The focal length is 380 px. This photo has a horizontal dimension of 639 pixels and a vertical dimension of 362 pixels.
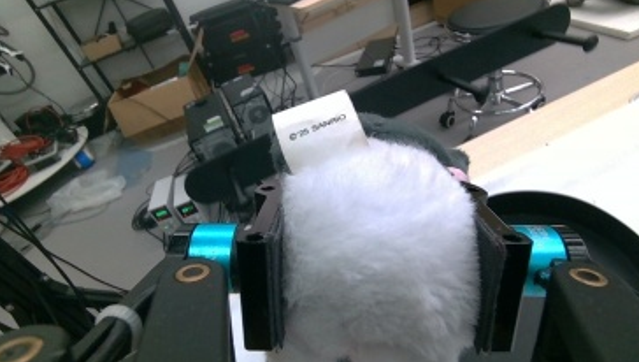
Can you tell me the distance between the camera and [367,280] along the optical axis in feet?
0.245

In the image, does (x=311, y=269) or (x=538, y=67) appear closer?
(x=311, y=269)

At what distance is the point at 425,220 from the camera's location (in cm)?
8.0

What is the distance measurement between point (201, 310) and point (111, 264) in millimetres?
1767

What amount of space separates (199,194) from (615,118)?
0.458 meters

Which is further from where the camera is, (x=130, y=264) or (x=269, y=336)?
(x=130, y=264)

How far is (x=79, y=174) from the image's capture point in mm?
2286

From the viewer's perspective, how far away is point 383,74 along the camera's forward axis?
216.8 centimetres

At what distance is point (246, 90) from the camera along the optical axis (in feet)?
5.382

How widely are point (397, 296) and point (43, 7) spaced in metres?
2.907

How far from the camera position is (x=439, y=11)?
7.774 ft

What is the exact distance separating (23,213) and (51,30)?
1.068 meters

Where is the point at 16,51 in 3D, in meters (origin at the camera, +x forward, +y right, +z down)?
(2.254, -1.748, -0.745)

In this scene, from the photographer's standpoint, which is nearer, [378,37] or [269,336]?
[269,336]

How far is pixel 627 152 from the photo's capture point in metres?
0.376

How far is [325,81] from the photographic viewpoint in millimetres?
2317

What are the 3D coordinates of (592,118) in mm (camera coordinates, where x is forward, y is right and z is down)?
(451, 331, -76)
